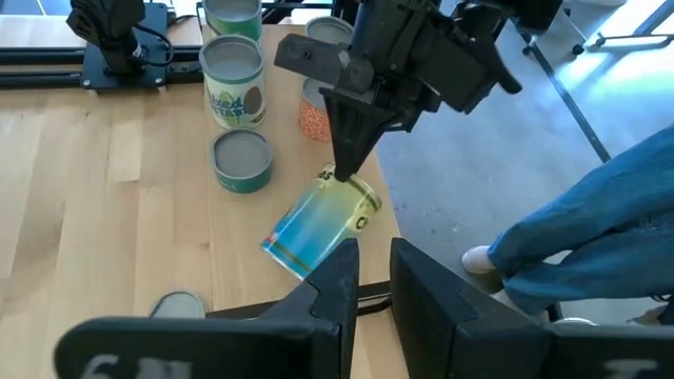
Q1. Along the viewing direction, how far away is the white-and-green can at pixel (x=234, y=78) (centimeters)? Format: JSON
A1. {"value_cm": 33.5}

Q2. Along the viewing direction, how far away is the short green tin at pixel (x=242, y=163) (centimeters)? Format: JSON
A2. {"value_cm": 35.7}

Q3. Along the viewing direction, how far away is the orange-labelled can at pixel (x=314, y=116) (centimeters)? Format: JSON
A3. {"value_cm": 38.4}

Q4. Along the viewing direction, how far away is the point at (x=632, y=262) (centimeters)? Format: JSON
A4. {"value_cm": 78.1}

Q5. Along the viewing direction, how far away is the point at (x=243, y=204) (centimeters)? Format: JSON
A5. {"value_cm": 36.3}

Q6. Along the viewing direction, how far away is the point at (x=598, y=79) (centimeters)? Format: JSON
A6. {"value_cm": 202.8}

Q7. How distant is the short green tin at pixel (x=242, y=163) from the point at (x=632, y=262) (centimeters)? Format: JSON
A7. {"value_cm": 90.8}

